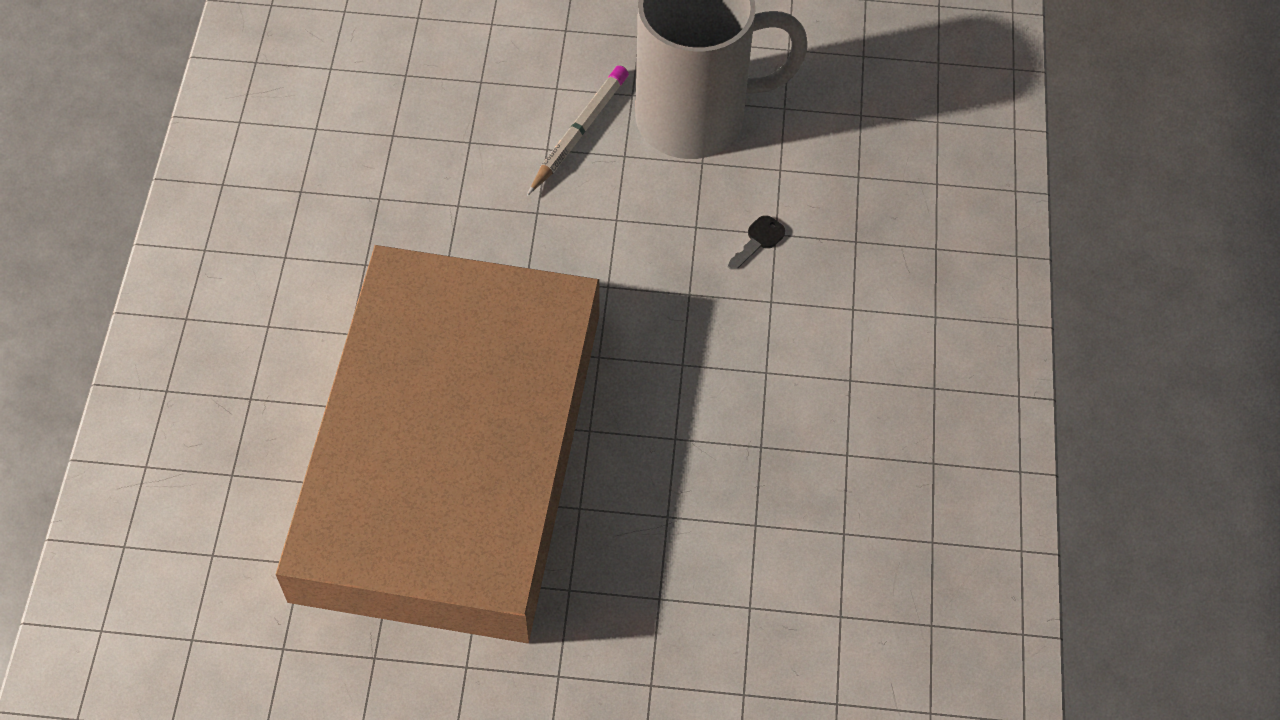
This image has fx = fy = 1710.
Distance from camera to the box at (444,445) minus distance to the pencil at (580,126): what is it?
About -15.2 centimetres.
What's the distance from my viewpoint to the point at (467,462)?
About 93.4 centimetres.
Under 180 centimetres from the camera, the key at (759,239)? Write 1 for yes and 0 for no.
1
